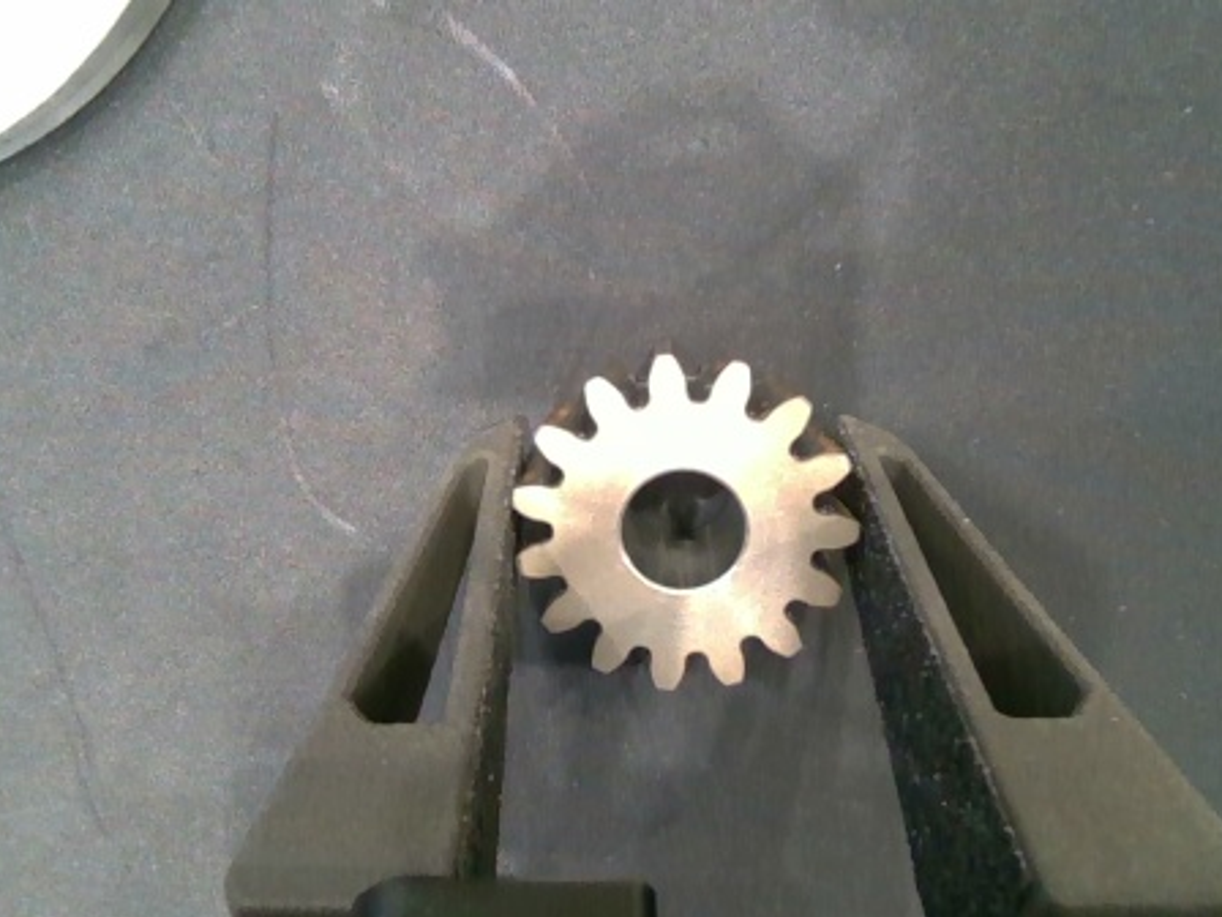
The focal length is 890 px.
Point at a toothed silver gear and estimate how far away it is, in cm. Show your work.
Location: (680, 435)
Edge pixels: (672, 357), (697, 654)
Size in the image = √((697 − 672)² + (654 − 357)²) = 298 px
True size ≈ 3.5 cm
Distance = focal length × true size ÷ size in the image = 890 × 3.5 ÷ 298 = 10.5 cm
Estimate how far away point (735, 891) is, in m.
0.147
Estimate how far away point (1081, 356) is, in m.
0.121
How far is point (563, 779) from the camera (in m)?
0.144
